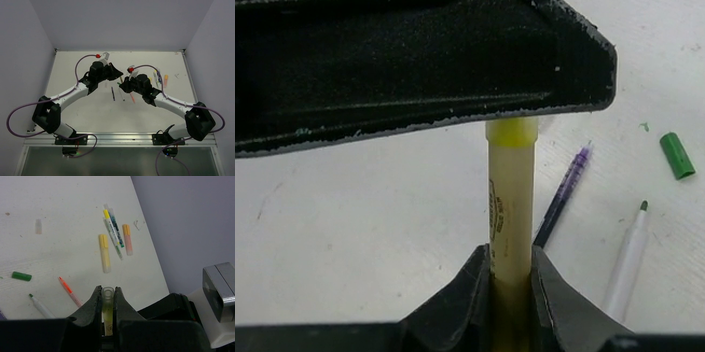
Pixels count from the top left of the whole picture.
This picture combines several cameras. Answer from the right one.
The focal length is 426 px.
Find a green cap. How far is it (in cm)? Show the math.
Pixel: (677, 155)
Edges: (665, 134), (686, 177)
Apparent size = √((686 − 665)² + (177 − 134)²) = 48 px
Actual size ≈ 3.2 cm
Distance from the camera = focal length × actual size ÷ apparent size = 426 × 3.2 ÷ 48 = 28.4 cm
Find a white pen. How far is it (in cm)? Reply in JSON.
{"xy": [626, 251], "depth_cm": 27.4}
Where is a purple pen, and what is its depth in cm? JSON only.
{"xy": [562, 193], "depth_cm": 29.8}
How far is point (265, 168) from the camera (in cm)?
41.9
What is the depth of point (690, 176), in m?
0.278
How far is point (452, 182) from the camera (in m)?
0.339
